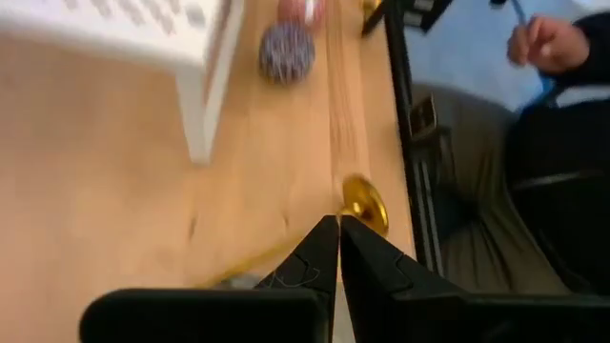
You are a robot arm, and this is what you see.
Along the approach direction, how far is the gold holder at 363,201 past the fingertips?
~6.4 in
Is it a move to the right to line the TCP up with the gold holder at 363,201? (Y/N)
Y
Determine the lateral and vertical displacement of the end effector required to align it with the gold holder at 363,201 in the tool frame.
right 1.6 in / down 2.5 in
